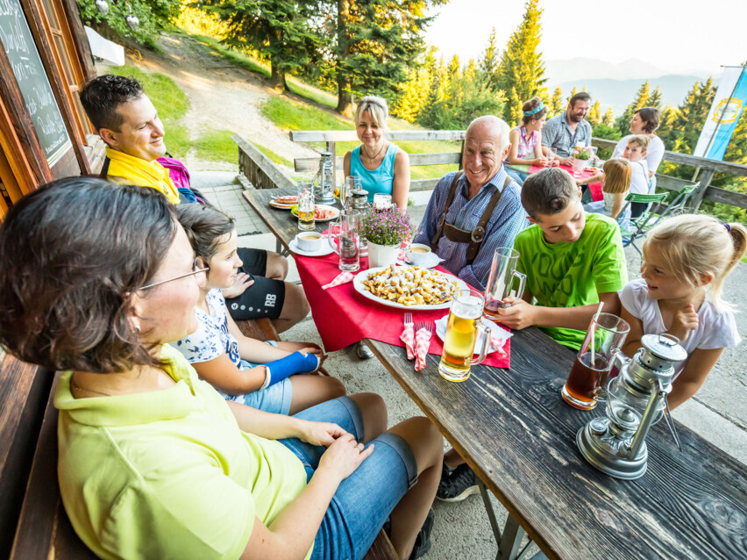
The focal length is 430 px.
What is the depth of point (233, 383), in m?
0.981
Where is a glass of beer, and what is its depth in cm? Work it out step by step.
Pixel: (594, 361)
Endpoints: (576, 407), (615, 315)
Size in the image = √((615 − 576)² + (407 − 315)²) = 100 px
Real size ≈ 18.1 cm
Depth = focal length × real size / size in the image = 430 × 18.1 / 100 = 77.8 cm
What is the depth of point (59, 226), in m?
0.500
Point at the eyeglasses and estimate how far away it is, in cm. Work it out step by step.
Pixel: (181, 276)
Endpoints: (140, 289), (209, 267)
Size in the image = √((209 − 140)² + (289 − 267)²) = 72 px
Real size ≈ 11.1 cm
Depth = focal length × real size / size in the image = 430 × 11.1 / 72 = 66.3 cm
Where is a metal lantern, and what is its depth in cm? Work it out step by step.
Pixel: (632, 408)
Endpoints: (602, 471), (669, 334)
Size in the image = √((669 − 602)² + (471 − 334)²) = 153 px
Real size ≈ 24.3 cm
Depth = focal length × real size / size in the image = 430 × 24.3 / 153 = 68.3 cm
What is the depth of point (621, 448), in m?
0.690
